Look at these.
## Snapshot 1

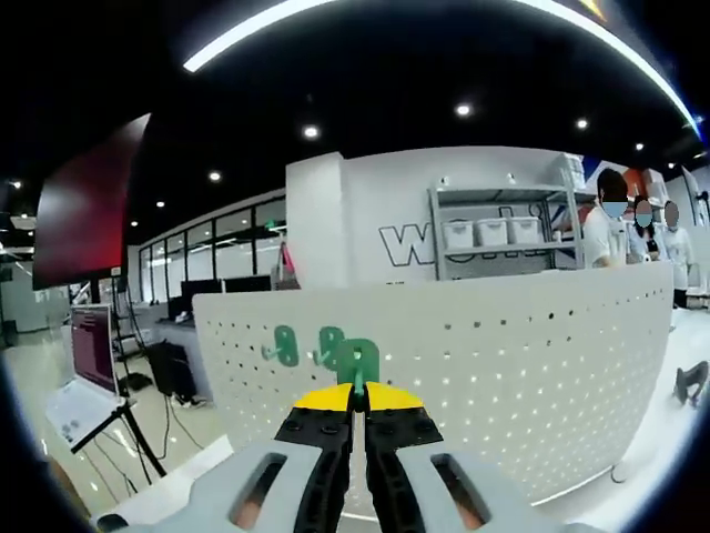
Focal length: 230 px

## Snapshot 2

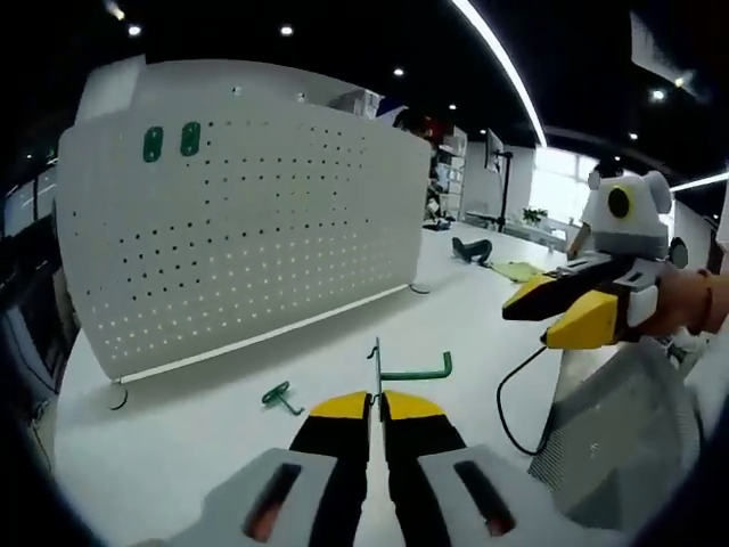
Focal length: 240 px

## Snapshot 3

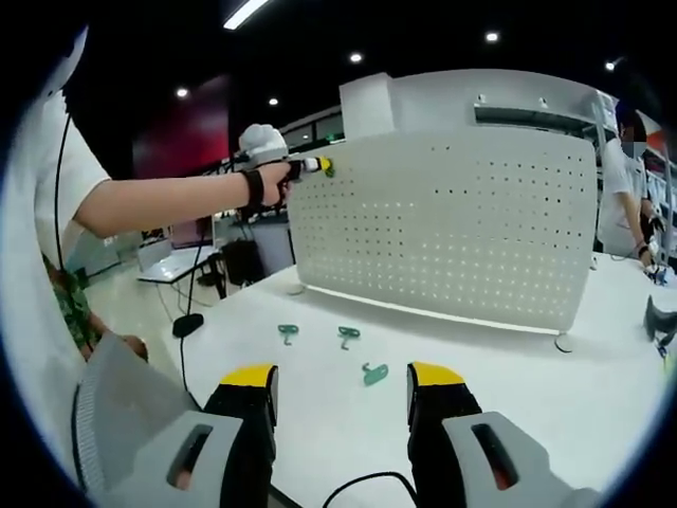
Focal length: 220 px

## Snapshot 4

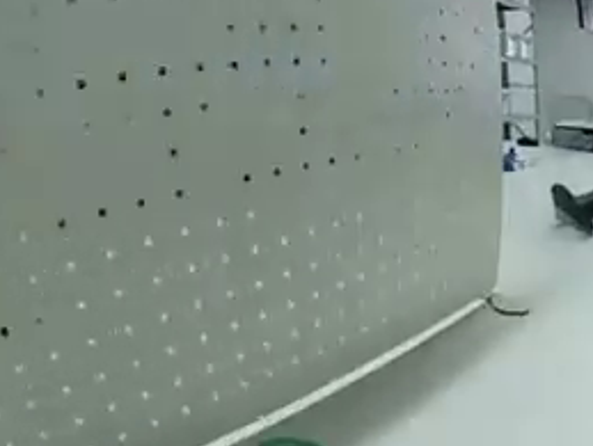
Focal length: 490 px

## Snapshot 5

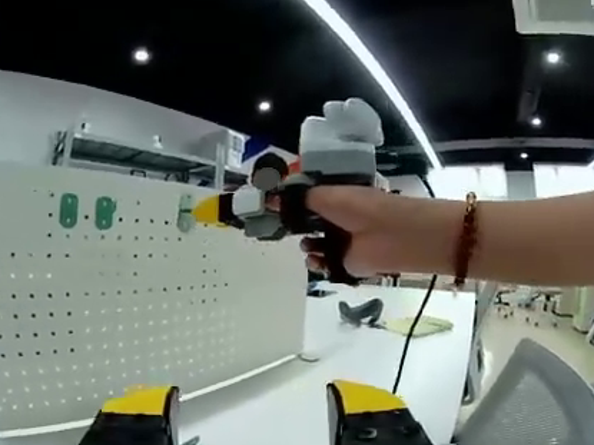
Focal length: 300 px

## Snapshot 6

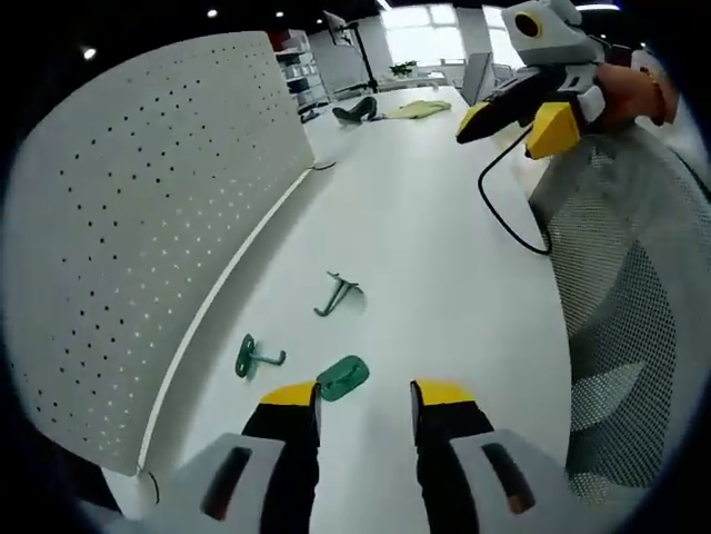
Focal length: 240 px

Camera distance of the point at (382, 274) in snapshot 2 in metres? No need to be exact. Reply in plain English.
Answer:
The depth of the point at (382, 274) in snapshot 2 is 0.5 m.
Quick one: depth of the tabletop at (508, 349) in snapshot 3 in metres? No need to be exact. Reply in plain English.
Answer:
The camera sees the tabletop at (508, 349) in snapshot 3 at a depth of 0.3 m.
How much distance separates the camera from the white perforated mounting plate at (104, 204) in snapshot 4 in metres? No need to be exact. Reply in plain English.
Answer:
Looking through the camera, the white perforated mounting plate at (104, 204) in snapshot 4 is about 0.3 m away.
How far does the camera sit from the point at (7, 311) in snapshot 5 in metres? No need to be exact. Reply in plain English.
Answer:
Relative to the camera, the point at (7, 311) in snapshot 5 sits at a depth of 0.2 m.
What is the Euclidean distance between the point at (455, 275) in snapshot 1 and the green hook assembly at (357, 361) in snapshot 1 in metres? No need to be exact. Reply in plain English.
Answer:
A string stretched from the point at (455, 275) in snapshot 1 to the green hook assembly at (357, 361) in snapshot 1 would measure 2.5 m.
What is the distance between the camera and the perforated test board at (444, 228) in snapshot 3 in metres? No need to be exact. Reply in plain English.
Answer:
The perforated test board at (444, 228) in snapshot 3 appears at a camera distance of 0.4 m.
